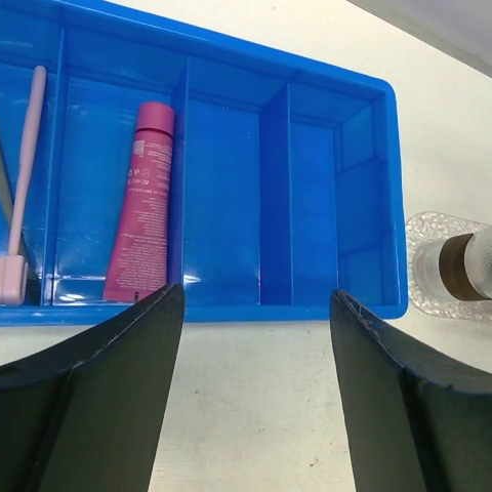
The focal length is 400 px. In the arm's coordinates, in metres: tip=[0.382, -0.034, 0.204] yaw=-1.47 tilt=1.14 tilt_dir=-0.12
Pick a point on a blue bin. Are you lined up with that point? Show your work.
Blue bin: pixel (287, 194)
Going straight down, the gripper lands at: (162, 316)
Gap right in the picture ~ 0.080 m
Gap up in the picture ~ 0.094 m
Picture right, in the arm's axes = (cos(yaw), sin(yaw)) = (cos(-1.47), sin(-1.47)) = (0.101, -0.995)
Picture up, in the arm's axes = (-sin(yaw), cos(yaw)) = (0.995, 0.101)
Move = gap right * picture right + gap up * picture up = 0.080 * (0.101, -0.995) + 0.094 * (0.995, 0.101) = (0.102, -0.070) m
New position = tip + move = (0.382, -0.034) + (0.102, -0.070) = (0.484, -0.104) m
Length of the move = sqrt(0.102**2 + (-0.070)**2) = 0.124 m
Lined up (within 0.02 m)? 0.124 >= 0.02, so no
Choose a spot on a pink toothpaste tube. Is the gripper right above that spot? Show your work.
Pink toothpaste tube: pixel (137, 272)
Going straight down, the gripper lands at: (162, 316)
Gap right in the picture ~ -0.024 m
Gap up in the picture ~ 0.031 m
Picture right, in the arm's axes = (cos(yaw), sin(yaw)) = (cos(-1.47), sin(-1.47)) = (0.101, -0.995)
Picture up, in the arm's axes = (-sin(yaw), cos(yaw)) = (0.995, 0.101)
Move = gap right * picture right + gap up * picture up = -0.024 * (0.101, -0.995) + 0.031 * (0.995, 0.101) = (0.028, 0.027) m
New position = tip + move = (0.382, -0.034) + (0.028, 0.027) = (0.410, -0.007) m
Length of the move = sqrt(0.028**2 + 0.027**2) = 0.039 m
Lined up (within 0.02 m)? 0.039 >= 0.02, so no
